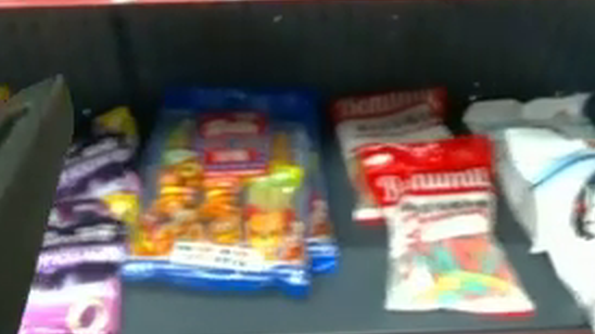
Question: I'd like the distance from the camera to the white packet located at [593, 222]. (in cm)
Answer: approx. 62cm

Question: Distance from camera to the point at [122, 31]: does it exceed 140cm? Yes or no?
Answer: no

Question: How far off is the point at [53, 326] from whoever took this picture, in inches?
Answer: approx. 23in

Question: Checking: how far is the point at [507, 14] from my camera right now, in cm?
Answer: approx. 69cm

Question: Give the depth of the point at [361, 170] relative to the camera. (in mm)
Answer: approx. 671mm

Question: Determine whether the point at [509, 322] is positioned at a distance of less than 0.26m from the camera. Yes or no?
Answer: no

